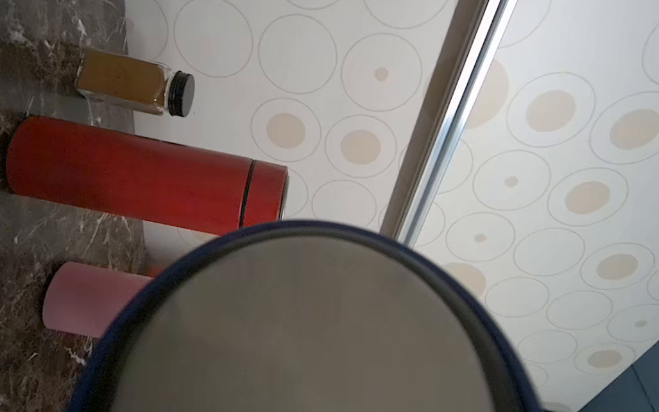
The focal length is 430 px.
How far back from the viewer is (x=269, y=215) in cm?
33.7

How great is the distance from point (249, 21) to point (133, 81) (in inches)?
7.27

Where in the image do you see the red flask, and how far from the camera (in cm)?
(139, 181), 32.7 cm

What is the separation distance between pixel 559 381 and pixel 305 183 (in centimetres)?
68.0

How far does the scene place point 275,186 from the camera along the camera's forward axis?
0.338 m

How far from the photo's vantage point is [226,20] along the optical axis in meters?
0.519

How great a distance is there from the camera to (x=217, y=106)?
1.973 ft

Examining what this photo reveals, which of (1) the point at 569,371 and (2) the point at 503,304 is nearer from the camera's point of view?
(2) the point at 503,304

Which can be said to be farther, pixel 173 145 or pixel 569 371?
pixel 569 371

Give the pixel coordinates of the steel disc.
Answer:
[306, 403]

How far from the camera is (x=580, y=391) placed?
3.225 ft

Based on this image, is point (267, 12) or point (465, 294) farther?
point (267, 12)

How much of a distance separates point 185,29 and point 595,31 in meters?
0.496

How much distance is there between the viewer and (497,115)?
1.903 ft

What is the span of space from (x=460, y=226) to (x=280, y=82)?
0.357 metres

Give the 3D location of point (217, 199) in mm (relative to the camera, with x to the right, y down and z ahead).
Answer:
(-89, -6, 333)

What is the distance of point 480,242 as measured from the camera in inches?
28.65

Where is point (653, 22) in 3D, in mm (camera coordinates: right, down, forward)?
(364, -197, 497)

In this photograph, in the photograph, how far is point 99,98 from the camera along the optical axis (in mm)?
412
